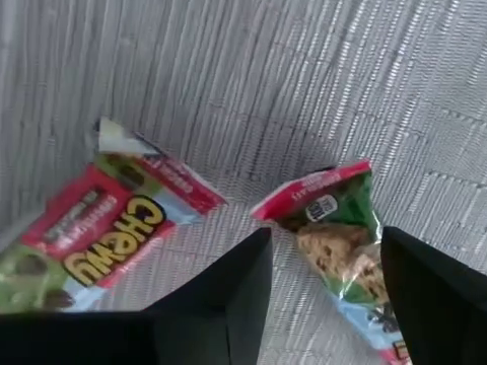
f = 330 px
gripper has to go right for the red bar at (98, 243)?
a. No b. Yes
a
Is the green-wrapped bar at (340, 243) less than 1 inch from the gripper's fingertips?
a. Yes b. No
a
